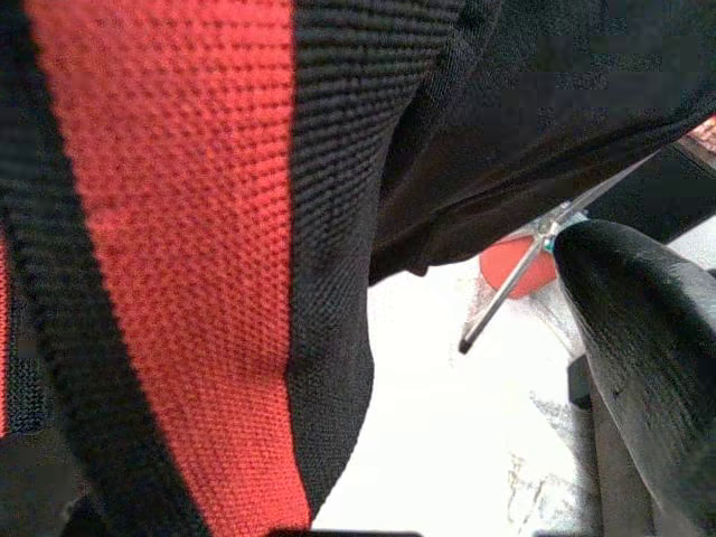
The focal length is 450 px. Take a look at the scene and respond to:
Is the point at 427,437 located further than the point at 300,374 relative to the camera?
Yes

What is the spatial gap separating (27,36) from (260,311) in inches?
1.85

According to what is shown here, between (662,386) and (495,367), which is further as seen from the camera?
(495,367)

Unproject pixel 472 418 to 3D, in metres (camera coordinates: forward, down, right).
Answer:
(0.859, 0.302, 0.215)

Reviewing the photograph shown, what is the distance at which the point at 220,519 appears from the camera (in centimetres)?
6.5

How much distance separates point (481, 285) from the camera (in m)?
0.984

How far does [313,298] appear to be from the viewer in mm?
70

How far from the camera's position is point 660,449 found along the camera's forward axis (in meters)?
0.065

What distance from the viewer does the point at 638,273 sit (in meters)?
0.073

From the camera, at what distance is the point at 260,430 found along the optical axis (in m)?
0.068

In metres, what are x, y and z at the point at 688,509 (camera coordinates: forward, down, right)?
(0.061, 0.034, 0.044)

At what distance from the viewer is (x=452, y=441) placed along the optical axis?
2.709 ft

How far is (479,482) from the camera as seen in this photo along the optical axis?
81.3 centimetres

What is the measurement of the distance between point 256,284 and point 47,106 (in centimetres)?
3.6

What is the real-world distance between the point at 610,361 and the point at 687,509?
23 millimetres

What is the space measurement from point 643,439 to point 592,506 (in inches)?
39.96

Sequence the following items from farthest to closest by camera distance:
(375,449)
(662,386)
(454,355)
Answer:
(454,355) > (375,449) > (662,386)

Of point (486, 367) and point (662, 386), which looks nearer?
point (662, 386)

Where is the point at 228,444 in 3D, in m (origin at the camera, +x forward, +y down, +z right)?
(0.064, 0.026, -0.019)

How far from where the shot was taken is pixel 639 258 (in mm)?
75

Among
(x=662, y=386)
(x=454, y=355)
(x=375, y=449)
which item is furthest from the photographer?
(x=454, y=355)

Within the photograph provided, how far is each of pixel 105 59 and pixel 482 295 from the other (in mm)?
967
